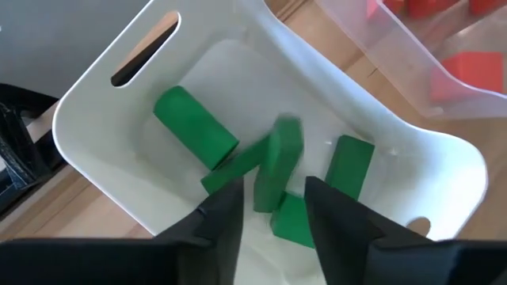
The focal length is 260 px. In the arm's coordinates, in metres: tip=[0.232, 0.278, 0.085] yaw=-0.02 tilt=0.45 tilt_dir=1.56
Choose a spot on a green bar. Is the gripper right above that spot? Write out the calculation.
Green bar: at (276, 161)
Spot straight below the gripper: (271, 183)
Error right in the picture ≈ 0.003 m
Error up in the picture ≈ 0.014 m
Picture right, in the arm's axes = (cos(yaw), sin(yaw)) = (cos(-0.02), sin(-0.02)) = (1.000, -0.020)
Picture up, in the arm's axes = (-sin(yaw), cos(yaw)) = (0.020, 1.000)
Move = error right · picture right + error up · picture up = 0.003 · (1.000, -0.020) + 0.014 · (0.020, 1.000) = (0.003, 0.014) m
Goal = tip + move = (0.232, 0.278) + (0.003, 0.014) = (0.235, 0.292) m
Length of the move = √(0.003² + 0.014²) = 0.014 m
Lined up (within 0.02 m)? 0.014 < 0.02, so yes
